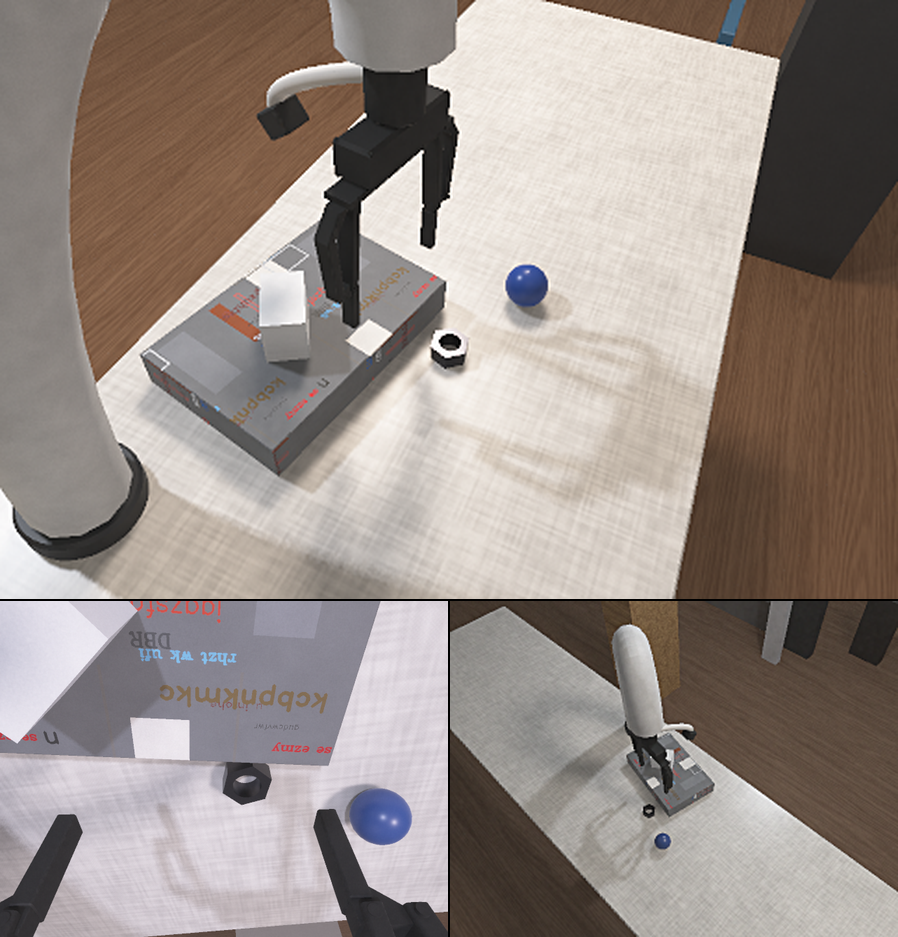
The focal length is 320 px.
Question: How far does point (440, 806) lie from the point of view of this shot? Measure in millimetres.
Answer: 265

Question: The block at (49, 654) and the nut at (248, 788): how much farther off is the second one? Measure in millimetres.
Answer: 138

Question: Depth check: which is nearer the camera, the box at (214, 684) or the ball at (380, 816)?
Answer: box

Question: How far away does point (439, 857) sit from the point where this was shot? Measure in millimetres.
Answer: 306

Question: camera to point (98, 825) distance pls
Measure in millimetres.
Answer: 274

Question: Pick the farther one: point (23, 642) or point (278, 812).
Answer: point (278, 812)

